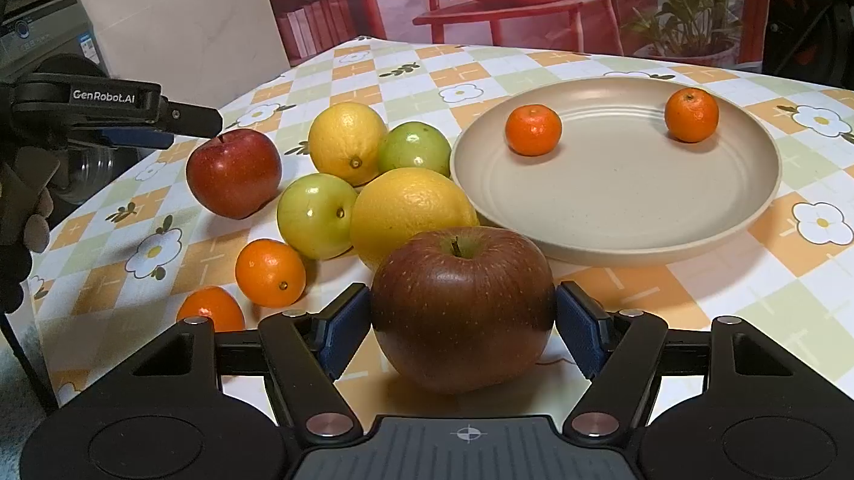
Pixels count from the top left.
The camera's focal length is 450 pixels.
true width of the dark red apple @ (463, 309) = 5.5 centimeters.
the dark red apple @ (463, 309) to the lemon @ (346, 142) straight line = 18.4 centimeters.
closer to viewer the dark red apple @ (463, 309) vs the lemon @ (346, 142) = The dark red apple.
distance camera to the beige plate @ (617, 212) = 23.6 centimeters.
